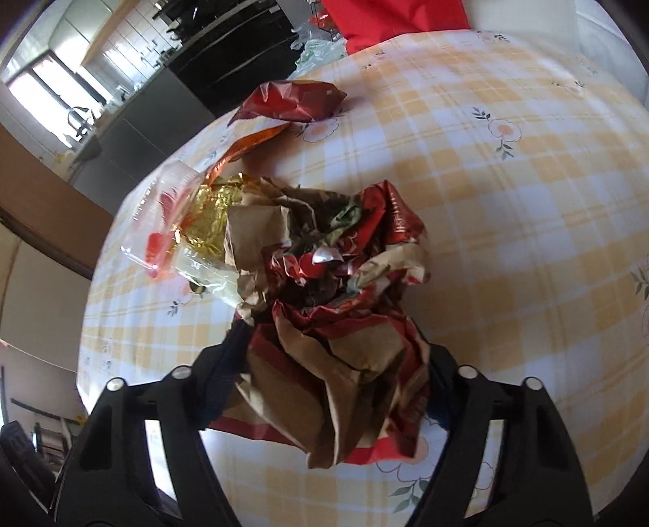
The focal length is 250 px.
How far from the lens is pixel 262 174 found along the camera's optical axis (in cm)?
23.8

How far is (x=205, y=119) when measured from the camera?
1.64 meters

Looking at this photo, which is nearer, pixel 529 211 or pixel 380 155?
pixel 529 211

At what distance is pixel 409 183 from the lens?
161 millimetres

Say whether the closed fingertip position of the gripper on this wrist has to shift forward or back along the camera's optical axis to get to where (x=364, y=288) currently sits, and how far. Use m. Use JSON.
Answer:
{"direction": "back", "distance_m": 0.033}

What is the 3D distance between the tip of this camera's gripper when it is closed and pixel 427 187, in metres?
0.11

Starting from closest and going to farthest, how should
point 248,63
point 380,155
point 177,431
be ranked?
point 177,431 → point 380,155 → point 248,63

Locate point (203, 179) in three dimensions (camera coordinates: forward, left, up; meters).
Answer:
(0.236, 0.131, 0.086)

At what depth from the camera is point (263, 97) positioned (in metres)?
0.22

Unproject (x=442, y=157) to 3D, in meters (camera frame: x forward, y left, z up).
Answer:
(0.158, -0.086, 0.075)

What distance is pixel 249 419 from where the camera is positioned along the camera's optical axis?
0.09 m

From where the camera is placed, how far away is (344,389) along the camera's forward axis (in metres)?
0.08

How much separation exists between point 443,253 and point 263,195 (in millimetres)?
107

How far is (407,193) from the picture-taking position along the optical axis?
0.16m

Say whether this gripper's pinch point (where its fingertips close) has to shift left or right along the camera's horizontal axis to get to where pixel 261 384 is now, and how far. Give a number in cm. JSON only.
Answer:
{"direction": "left", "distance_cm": 2.6}

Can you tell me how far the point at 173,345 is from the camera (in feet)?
0.64

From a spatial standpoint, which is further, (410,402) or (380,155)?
(380,155)

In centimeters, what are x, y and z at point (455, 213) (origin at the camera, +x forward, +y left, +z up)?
(13.7, -8.0, 2.9)

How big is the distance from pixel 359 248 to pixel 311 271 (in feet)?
0.07

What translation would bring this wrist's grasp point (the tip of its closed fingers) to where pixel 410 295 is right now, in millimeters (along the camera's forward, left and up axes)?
(1, -46, 17)

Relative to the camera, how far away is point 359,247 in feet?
0.34

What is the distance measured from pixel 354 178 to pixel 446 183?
2.73 inches

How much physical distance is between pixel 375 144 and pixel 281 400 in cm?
19.3

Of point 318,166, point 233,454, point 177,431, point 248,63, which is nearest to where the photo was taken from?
point 177,431

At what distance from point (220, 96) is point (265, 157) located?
6.064ft

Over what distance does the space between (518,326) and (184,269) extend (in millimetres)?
237
